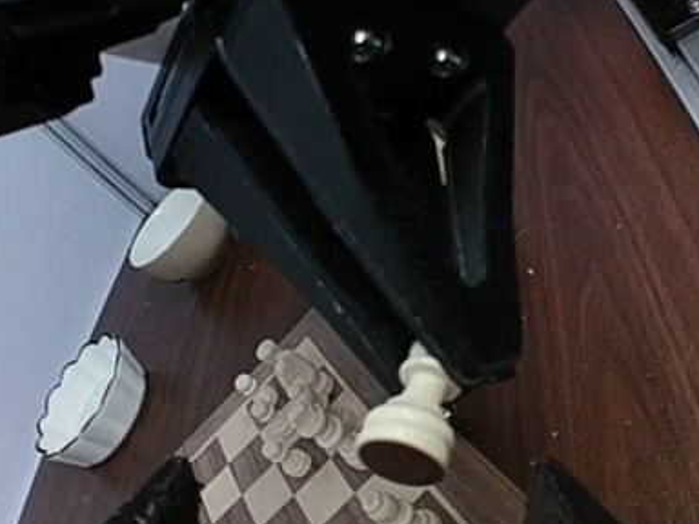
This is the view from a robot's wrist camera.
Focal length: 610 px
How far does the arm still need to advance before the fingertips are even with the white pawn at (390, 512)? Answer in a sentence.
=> In the pointing direction, the distance still to close between the jaws and the white pawn at (390, 512) is 10.3cm.
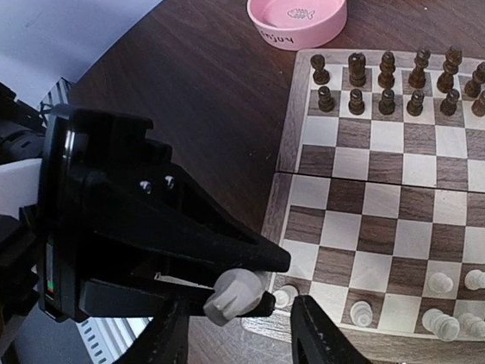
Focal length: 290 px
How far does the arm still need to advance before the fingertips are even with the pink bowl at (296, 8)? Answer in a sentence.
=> In the pointing direction, the distance still to close between the jaws and the pink bowl at (296, 8) is 33.8cm.
